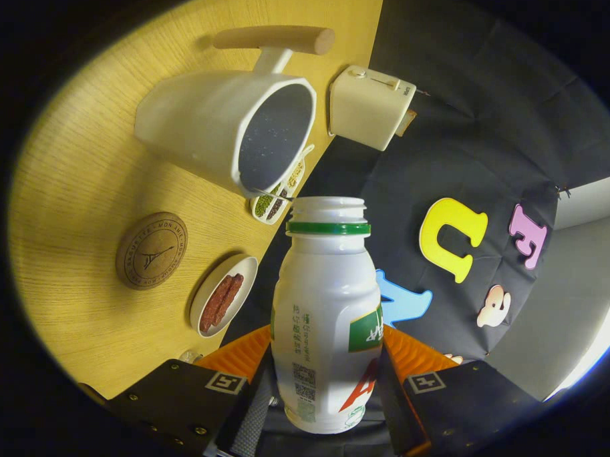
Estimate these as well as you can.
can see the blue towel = 0
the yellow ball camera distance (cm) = yellow ball not found
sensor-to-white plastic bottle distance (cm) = 8.2
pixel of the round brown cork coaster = (151,250)
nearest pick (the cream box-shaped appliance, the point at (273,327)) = point at (273,327)
